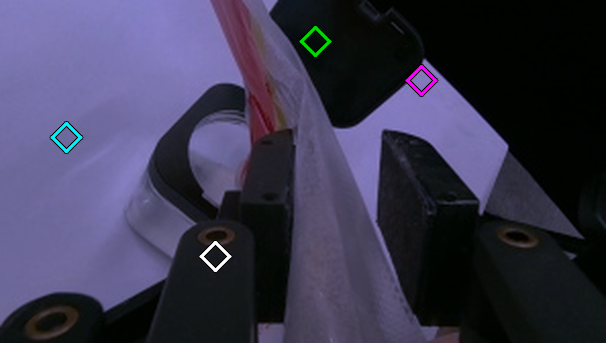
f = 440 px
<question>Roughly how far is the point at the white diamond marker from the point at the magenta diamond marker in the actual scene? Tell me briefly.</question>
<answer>42.3 centimetres</answer>
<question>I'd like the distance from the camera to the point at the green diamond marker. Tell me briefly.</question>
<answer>Roughly 21.5 centimetres from the viewpoint.</answer>
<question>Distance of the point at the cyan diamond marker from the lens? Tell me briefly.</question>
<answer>It's roughly 26.3 centimetres from the lens.</answer>
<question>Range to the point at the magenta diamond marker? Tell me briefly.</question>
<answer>Close to 45.6 centimetres.</answer>
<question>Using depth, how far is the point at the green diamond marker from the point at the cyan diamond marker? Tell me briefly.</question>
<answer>Straight line: 16.2 centimetres.</answer>
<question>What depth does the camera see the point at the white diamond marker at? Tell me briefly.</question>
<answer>Estimated at 6.9 centimetres.</answer>
